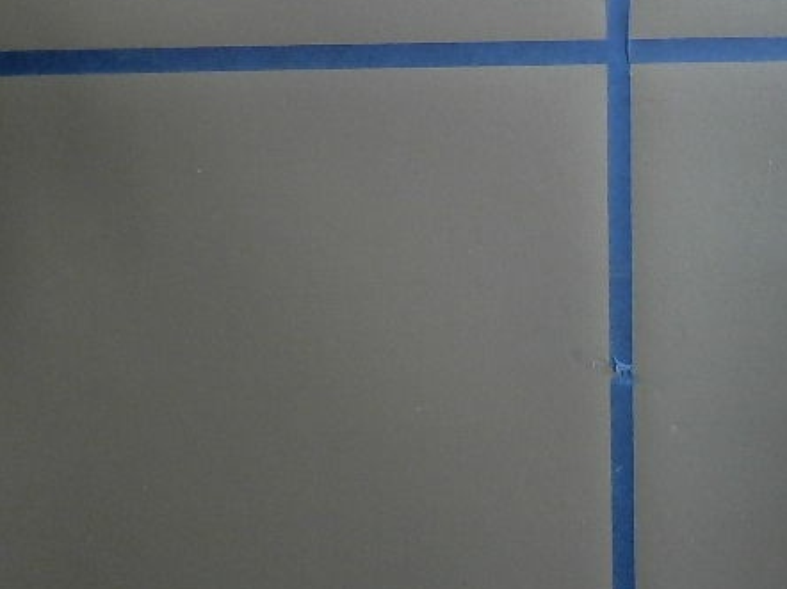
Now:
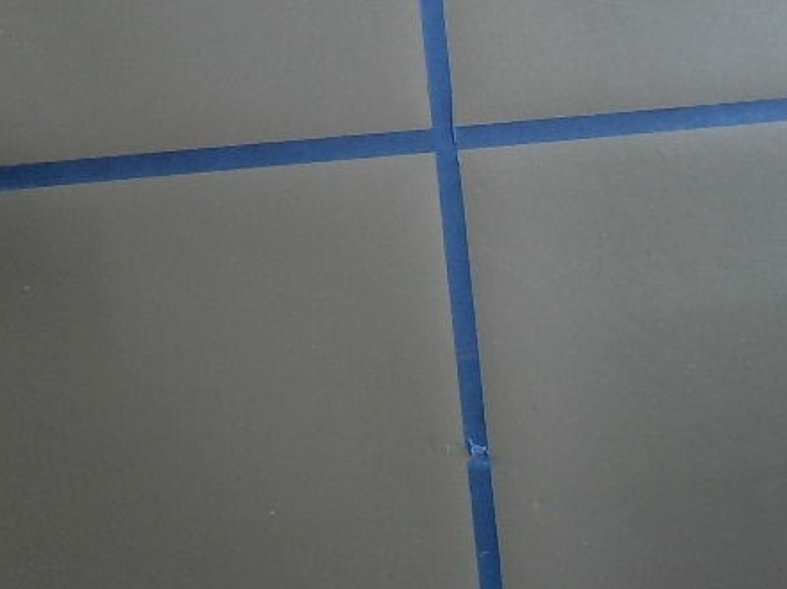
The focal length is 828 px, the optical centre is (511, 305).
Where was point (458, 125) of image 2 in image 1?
[633, 38]
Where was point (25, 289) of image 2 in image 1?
[197, 171]
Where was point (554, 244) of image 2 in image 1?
[718, 168]
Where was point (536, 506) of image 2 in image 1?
[674, 428]
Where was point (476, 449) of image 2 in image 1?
[620, 367]
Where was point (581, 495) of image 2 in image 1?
[719, 422]
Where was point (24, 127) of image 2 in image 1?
[204, 9]
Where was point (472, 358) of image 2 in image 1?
[625, 277]
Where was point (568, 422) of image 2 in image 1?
[714, 349]
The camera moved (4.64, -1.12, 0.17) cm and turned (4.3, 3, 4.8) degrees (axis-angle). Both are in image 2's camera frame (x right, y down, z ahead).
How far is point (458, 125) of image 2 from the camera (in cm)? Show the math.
Same point in image 1: (633, 38)
Lens distortion: small
Corrected for the turn = (633, 38) rotated by (-4.3, -3, -4.8) degrees = (567, 99)
Parallax in x = 567 - 458 = 109 px
Pixels from centre = 567 - 511 = 56 px
Depth = (focal length × move right - pixels from centre × move ahead) / parallax = (828 × 4.64 - 56 × 0.17) / 109 = (3841.92 - 9.52) / 109 = 3832.4 / 109 = 35.2 cm
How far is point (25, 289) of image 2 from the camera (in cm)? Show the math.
Same point in image 1: (197, 171)
Lens distortion: small
Corrected for the turn = (197, 171) rotated by (-4.3, -3, -4.8) degrees = (141, 261)
Parallax in x = 141 - 25 = 116 px
Pixels from centre = 141 - 511 = -370 px
Depth = (focal length × move right - pixels from centre × move ahead) / parallax = (828 × 4.64 - (-370) × 0.17) / 116 = (3841.92 - (-62.9)) / 116 = 3904.82 / 116 = 33.7 cm
